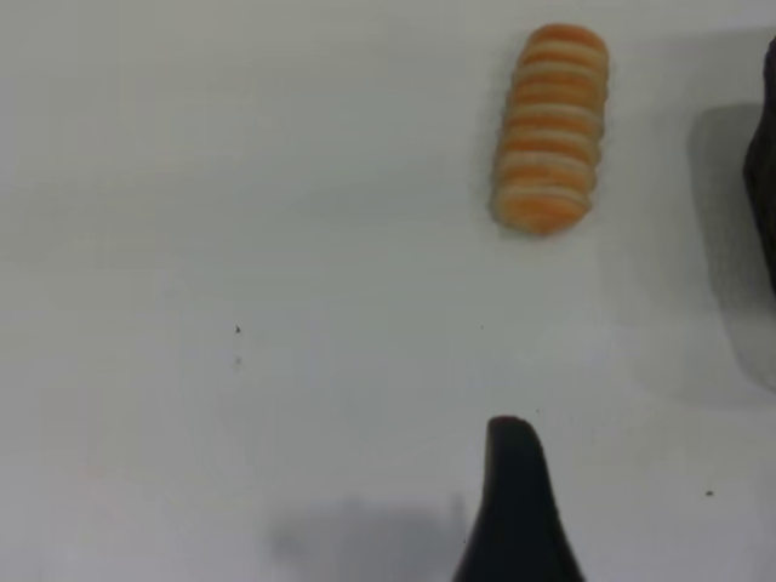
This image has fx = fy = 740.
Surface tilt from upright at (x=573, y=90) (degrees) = 81
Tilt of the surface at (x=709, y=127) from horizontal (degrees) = 0
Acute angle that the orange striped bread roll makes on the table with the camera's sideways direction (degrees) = 79
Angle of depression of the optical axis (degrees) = 72
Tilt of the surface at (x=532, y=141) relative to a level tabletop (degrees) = 19
